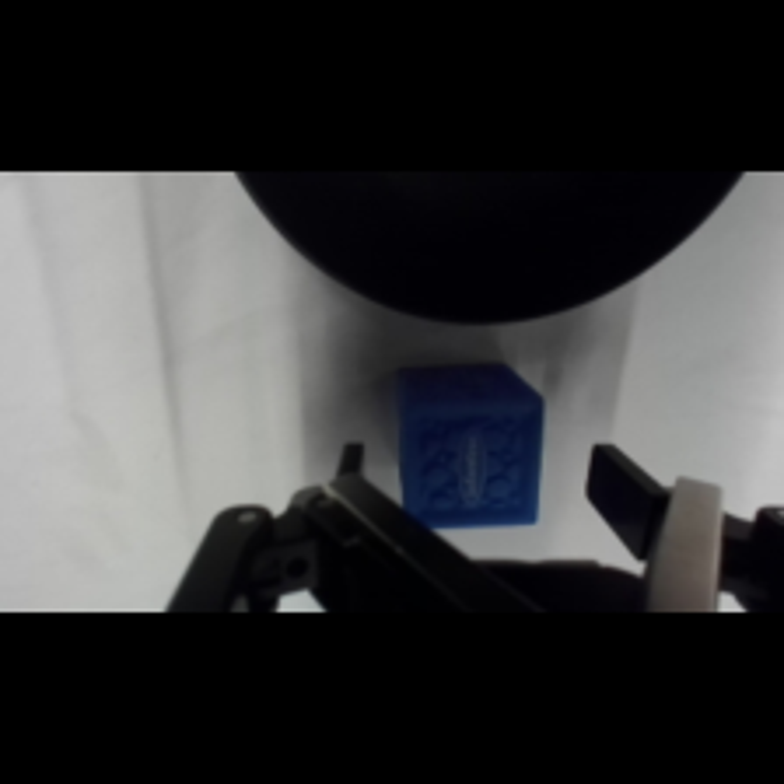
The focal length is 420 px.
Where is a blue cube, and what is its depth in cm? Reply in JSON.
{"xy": [470, 439], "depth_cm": 16.5}
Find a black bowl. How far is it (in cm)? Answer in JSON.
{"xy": [446, 246], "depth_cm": 17.1}
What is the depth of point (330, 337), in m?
0.199
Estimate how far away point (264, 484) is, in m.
0.221
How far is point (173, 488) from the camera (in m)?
0.221
